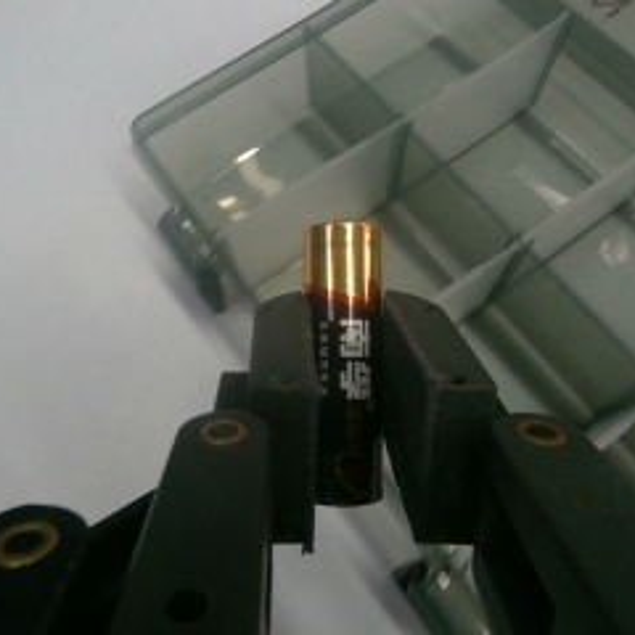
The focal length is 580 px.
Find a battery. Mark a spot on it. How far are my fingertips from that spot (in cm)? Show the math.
Where the fingertips would meet: pixel (335, 350), depth ≈ 11.2 cm
Battery: pixel (342, 244), depth ≈ 9.4 cm
Forward = object depth - fingertip depth = 9.4 - 11.2 = -1.8 cm
Right of the fingertips ≈ 0.0 cm
Down from the fingertips ≈ -1.8 cm
Straight-line distance = sqrt(forward^2 + right^2 + down^2) = sqrt((-1.8)^2 + 0.0^2 + (-1.8)^2) = 2.5 cm
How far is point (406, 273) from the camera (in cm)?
18.9
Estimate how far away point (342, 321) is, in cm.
9.3
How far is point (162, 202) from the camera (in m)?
0.21
